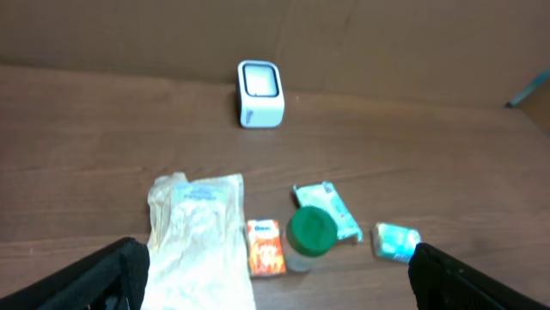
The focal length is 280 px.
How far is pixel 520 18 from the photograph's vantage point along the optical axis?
2.215ft

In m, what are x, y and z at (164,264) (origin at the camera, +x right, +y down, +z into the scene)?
(-0.142, 0.139, 0.354)

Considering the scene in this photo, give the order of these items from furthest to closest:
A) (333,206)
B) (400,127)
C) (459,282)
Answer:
(400,127) → (333,206) → (459,282)

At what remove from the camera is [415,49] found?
69.1cm

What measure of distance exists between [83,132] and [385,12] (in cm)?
64.8

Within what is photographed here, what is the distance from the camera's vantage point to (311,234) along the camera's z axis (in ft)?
1.204

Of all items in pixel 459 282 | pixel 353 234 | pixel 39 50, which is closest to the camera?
pixel 459 282

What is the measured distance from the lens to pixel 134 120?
530mm

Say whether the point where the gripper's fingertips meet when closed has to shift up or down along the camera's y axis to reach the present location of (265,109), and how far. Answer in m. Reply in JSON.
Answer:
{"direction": "up", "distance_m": 0.126}

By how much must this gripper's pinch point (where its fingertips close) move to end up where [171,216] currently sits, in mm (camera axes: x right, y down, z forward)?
(-143, 50, 289)

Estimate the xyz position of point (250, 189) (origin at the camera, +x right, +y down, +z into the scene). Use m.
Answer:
(-0.045, 0.058, 0.491)

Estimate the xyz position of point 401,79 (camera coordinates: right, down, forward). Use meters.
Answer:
(0.343, -0.208, 0.759)

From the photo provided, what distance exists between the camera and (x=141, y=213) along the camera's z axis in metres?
0.418

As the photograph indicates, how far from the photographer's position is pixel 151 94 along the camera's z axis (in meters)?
0.586

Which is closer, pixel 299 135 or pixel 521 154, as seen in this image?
pixel 299 135

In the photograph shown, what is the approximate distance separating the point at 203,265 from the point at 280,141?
11.77 inches

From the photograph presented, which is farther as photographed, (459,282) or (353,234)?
(353,234)

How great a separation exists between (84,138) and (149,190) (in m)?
0.159

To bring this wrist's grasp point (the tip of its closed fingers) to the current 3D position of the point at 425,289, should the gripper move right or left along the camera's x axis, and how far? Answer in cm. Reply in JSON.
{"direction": "right", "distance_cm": 4.8}

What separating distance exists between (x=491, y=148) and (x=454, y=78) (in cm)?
21.8

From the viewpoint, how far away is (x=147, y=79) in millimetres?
613

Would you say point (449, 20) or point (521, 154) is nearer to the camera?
point (449, 20)

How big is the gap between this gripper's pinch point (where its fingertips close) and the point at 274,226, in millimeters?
333

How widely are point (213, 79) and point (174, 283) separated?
462 millimetres

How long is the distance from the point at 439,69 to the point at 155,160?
0.749m

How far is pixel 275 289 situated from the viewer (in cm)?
39.3

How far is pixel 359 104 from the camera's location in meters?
0.739
